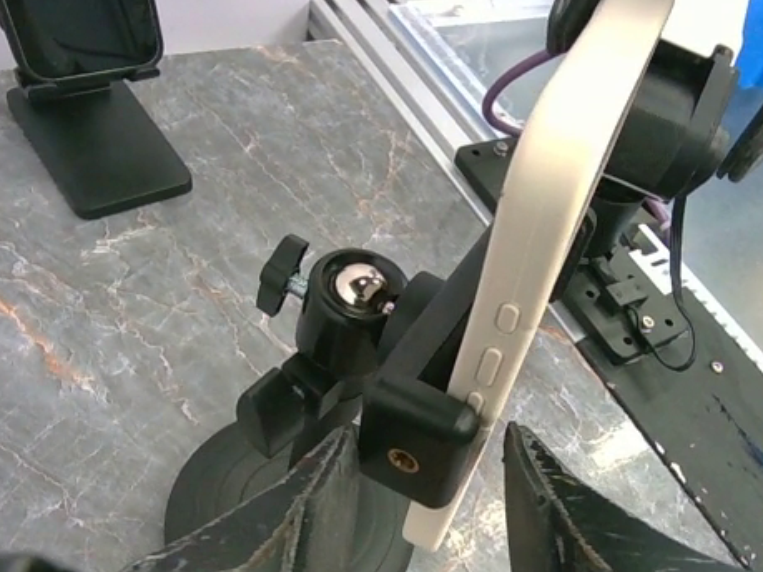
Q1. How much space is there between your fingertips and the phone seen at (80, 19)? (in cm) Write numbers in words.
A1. thirty-three centimetres

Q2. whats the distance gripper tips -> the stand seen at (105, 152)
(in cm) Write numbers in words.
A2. thirty-five centimetres

